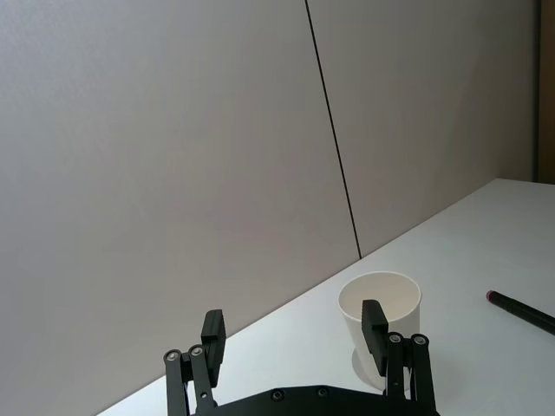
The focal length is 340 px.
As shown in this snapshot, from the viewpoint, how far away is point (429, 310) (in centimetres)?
46.4

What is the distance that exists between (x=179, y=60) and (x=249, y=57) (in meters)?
0.094

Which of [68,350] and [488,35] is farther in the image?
[488,35]

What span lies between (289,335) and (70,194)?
1.106 feet

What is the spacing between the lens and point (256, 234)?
512 mm

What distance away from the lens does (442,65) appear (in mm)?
630

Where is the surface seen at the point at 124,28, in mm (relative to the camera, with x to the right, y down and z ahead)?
(-173, -196, 380)

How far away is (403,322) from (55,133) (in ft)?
1.339

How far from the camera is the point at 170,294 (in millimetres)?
464

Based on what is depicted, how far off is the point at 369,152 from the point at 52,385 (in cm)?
55.9

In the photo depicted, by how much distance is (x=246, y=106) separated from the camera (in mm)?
468

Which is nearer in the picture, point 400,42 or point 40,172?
point 40,172

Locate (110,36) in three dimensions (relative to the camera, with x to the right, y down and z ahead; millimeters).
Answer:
(-186, -184, 375)

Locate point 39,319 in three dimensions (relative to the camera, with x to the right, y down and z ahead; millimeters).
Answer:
(-277, 135, 391)

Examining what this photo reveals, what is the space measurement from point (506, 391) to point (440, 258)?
9.81 inches

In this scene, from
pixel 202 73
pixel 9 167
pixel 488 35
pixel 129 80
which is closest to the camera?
pixel 9 167

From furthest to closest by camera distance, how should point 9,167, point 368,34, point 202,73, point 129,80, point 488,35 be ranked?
point 488,35 > point 368,34 > point 202,73 > point 129,80 > point 9,167

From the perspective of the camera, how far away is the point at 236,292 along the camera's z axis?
20.20 inches

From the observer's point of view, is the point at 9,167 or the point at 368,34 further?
the point at 368,34

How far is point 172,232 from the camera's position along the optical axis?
450 mm

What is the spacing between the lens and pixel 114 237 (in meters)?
0.416

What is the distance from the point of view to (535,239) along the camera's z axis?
1.810 ft

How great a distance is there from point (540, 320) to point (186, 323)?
444mm
